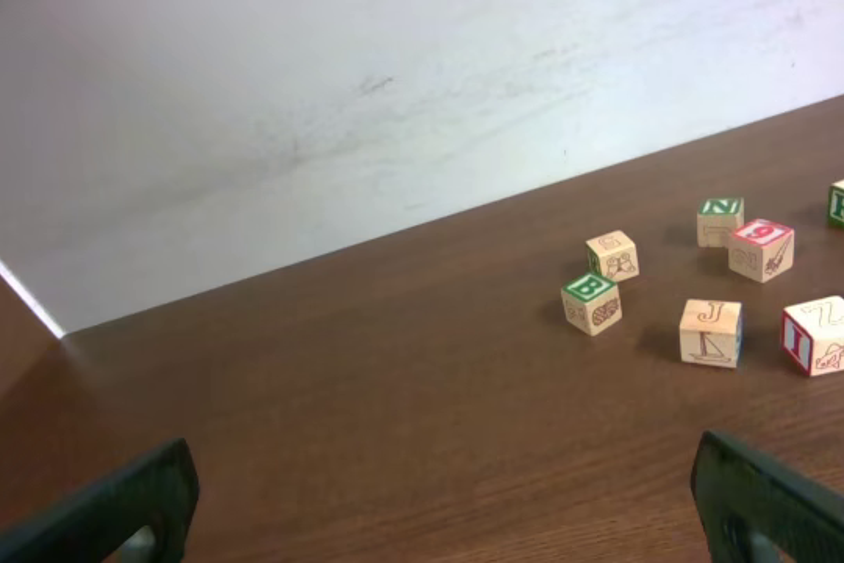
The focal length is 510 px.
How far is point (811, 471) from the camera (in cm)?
24.2
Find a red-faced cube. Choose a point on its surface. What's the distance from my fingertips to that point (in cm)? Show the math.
Where the fingertips would meet: at (443, 462), depth: about 9.5 cm
Red-faced cube: at (761, 241), depth: about 35.0 cm
Ahead = object depth - fingertip depth = 35.0 - 9.5 = 25.5 cm
Right of the fingertips: about 21.8 cm
Down from the fingertips: about -6.2 cm
Straight-line distance = sqrt(ahead^2 + right^2 + down^2) = sqrt(25.5^2 + 21.8^2 + (-6.2)^2) = 34.1 cm
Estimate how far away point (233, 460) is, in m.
0.371
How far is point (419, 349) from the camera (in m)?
0.419
